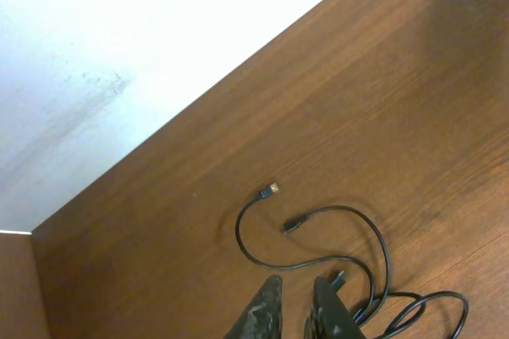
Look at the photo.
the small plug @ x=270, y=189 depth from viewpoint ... 0.512 m.
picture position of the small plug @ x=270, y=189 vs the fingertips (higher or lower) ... Higher.
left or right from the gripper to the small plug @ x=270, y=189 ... Left.
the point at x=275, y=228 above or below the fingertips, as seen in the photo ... Above.
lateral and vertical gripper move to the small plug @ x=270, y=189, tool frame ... Left by 0.052 m, down by 0.168 m.
